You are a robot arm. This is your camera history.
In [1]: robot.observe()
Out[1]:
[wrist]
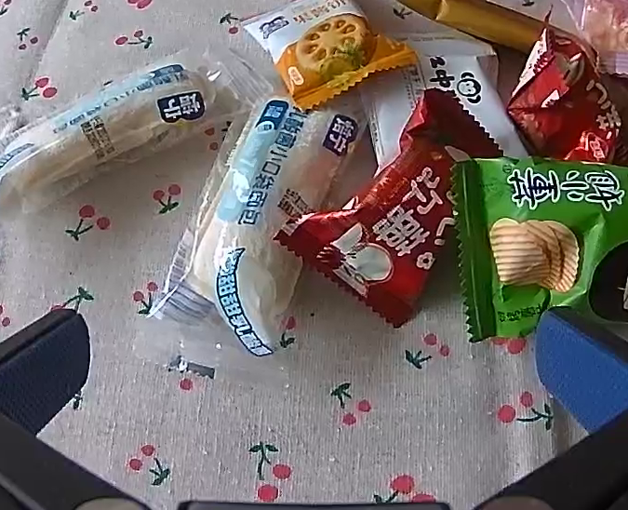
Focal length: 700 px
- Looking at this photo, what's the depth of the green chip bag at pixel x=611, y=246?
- 189 millimeters
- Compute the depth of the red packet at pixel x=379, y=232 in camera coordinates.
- 208 millimeters
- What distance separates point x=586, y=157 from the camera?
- 237 millimeters
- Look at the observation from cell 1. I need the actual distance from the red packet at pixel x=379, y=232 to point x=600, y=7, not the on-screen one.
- 139 millimeters
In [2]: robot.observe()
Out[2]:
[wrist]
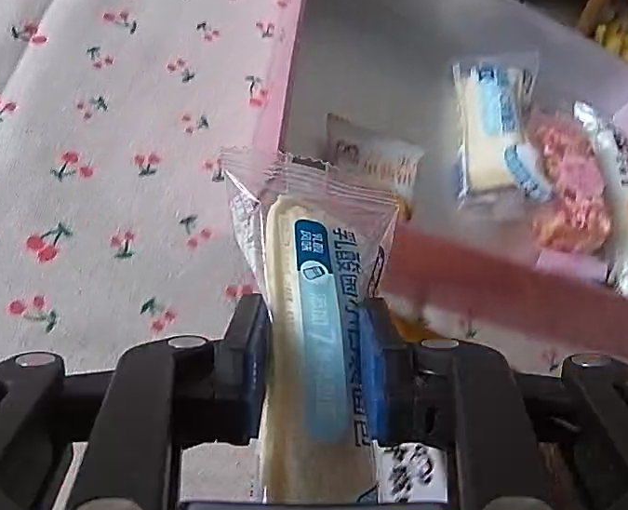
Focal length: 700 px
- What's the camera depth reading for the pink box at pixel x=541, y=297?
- 283 millimeters
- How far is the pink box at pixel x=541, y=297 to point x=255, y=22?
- 197 millimeters
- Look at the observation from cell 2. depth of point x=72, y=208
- 250 millimeters
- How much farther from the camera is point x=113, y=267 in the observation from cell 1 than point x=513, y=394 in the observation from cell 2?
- 149 millimeters
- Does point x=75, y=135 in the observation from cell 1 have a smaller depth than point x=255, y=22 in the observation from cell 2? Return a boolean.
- True
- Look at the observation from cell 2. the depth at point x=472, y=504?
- 65 millimeters
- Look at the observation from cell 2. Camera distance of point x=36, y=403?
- 84 millimeters
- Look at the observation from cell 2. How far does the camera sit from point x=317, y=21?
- 361 millimeters
